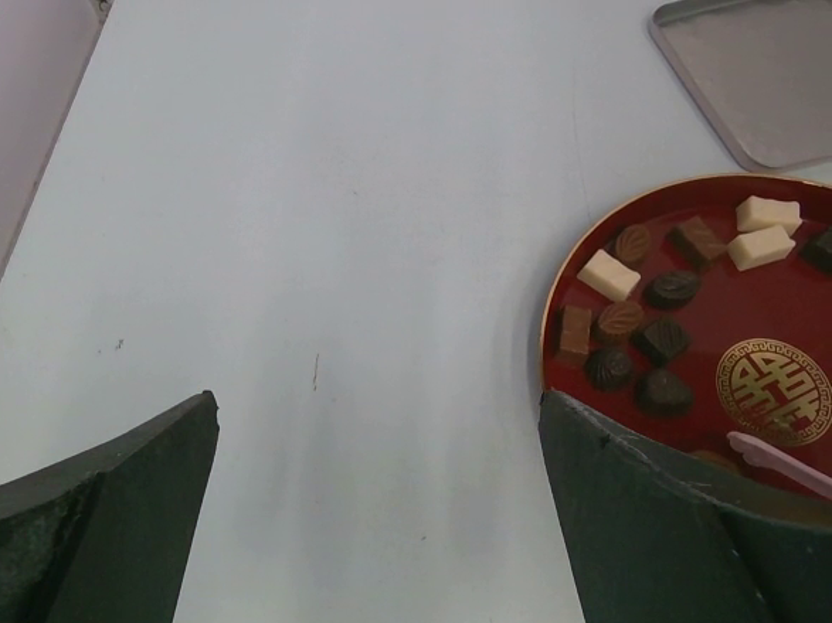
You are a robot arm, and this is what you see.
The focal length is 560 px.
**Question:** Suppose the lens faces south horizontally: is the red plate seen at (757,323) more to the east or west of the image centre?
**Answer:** west

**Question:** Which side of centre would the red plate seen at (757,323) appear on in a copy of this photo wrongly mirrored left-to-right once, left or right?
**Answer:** left

